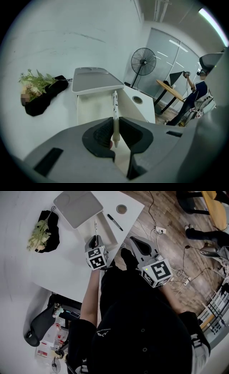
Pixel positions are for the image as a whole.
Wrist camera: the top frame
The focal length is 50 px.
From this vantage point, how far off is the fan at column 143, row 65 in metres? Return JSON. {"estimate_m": 1.41}
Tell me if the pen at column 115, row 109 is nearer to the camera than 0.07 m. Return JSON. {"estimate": false}
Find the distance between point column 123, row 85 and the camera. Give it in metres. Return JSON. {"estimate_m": 0.22}
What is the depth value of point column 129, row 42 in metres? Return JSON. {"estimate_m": 0.91}
